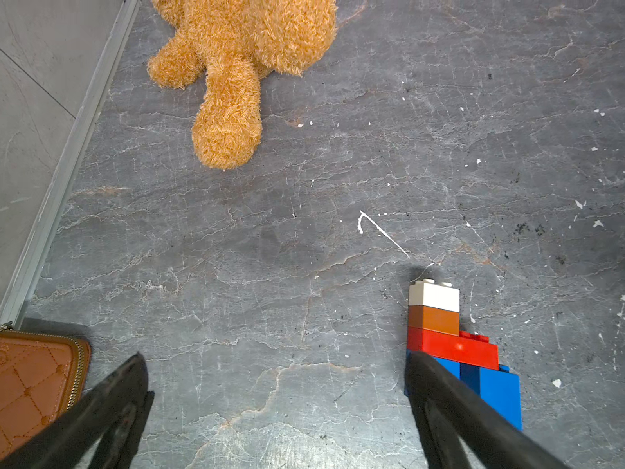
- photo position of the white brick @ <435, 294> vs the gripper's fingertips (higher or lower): higher
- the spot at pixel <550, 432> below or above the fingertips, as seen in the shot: below
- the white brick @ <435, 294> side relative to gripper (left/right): right
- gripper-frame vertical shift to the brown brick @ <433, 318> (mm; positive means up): -87
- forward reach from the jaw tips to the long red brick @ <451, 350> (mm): 94
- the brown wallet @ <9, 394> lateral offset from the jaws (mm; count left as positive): +235
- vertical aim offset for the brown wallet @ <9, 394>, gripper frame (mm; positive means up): -139
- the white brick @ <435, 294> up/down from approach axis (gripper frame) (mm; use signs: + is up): -73
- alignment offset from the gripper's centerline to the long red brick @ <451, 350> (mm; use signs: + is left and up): (-148, -104)
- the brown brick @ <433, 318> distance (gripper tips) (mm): 197
